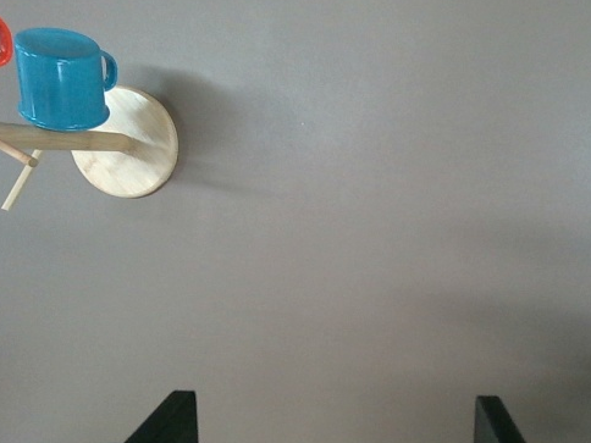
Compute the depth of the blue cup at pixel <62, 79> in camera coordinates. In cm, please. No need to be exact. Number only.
41
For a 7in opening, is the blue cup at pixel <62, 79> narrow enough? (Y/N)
Y
